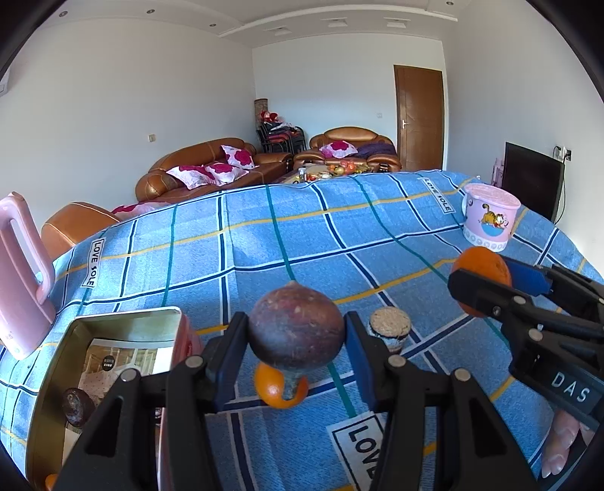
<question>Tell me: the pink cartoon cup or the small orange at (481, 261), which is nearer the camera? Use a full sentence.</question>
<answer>Between the pink cartoon cup and the small orange at (481, 261), the one closer to the camera is the small orange.</answer>
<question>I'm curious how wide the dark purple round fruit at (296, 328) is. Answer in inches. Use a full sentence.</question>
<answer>Width-wise, the dark purple round fruit at (296, 328) comes in at 2 inches.</answer>
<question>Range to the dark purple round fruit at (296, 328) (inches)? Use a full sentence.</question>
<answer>The range from the camera to the dark purple round fruit at (296, 328) is 4 inches.</answer>
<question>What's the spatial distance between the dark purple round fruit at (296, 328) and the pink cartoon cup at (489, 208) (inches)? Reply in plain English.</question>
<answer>Straight-line distance, the dark purple round fruit at (296, 328) to the pink cartoon cup at (489, 208): 13 inches.</answer>
